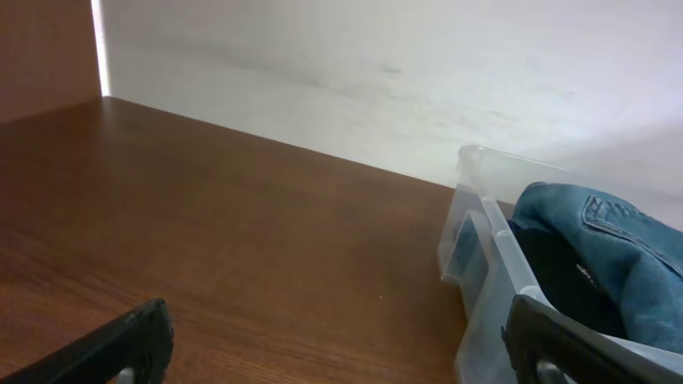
[request] Along the direction of approach, how far does the jeans seen at [626, 246] lie ahead of the tips in inches? Digits only.
[reply] 4.7
[request] For alignment with the container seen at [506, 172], what lateral step should the arm take in inches? Digits only. Positive means right.
[reply] +7.5
[request] need to line the fingers up with the jeans seen at [626, 246], which way, left or right?
[reply] right
